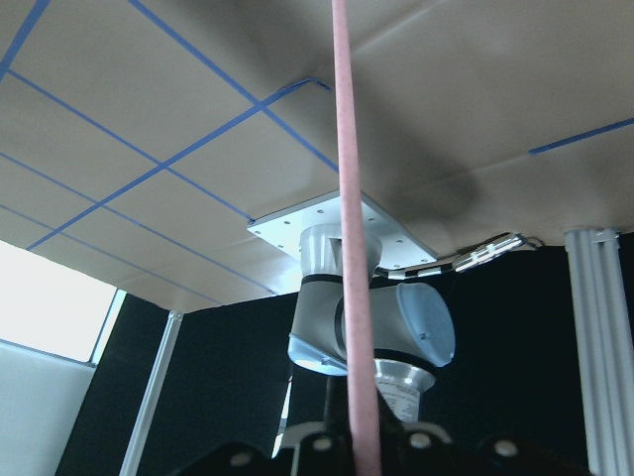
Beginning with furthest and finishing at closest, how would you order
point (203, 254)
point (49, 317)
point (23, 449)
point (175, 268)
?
1. point (49, 317)
2. point (23, 449)
3. point (175, 268)
4. point (203, 254)

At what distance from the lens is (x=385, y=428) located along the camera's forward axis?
0.131 meters

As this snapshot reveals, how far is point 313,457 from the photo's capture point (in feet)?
0.351

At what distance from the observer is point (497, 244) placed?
747 mm

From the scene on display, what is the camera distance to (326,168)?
2.193 ft

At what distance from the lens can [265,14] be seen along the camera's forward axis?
457 mm

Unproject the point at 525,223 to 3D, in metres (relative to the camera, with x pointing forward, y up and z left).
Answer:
(0.712, 0.018, -0.315)

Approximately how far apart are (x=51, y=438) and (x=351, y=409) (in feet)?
8.985

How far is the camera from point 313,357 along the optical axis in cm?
70.5

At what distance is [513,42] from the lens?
0.440 m

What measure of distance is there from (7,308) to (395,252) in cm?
233.1

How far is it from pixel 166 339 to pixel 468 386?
927 millimetres

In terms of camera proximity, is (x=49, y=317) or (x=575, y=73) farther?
(x=49, y=317)

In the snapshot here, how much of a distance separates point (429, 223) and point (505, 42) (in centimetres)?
35.8

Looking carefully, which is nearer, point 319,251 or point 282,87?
point 282,87

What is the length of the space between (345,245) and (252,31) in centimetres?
39.7

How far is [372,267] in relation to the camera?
31.31 inches

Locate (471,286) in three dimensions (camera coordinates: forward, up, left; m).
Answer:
(0.953, -0.106, -0.308)

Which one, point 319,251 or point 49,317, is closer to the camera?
point 319,251

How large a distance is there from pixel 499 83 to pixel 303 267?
1.463ft

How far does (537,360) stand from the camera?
84.7cm

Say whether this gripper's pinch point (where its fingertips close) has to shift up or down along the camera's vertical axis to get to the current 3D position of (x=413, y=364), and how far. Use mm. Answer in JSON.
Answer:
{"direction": "down", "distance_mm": 110}

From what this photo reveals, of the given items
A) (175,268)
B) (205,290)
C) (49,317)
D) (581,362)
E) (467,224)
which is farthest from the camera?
(49,317)

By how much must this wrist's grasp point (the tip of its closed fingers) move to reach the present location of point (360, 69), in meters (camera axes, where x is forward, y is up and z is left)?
(0.340, 0.240, -0.030)

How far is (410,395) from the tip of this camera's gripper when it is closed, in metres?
0.469

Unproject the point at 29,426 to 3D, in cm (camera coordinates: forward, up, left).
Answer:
(222.9, -94.1, 144.0)

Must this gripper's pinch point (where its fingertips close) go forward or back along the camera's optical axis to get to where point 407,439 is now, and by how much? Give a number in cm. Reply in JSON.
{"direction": "back", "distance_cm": 4.3}
